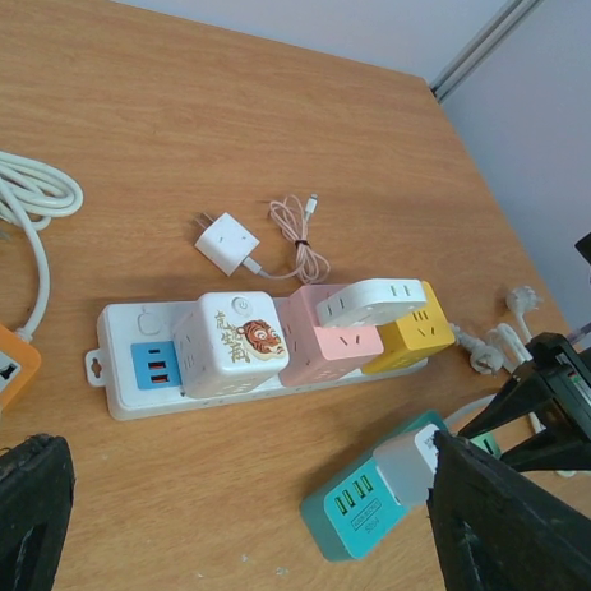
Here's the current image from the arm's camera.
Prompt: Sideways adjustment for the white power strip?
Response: left by 0.090 m

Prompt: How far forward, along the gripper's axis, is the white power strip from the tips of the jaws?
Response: 0.234 m

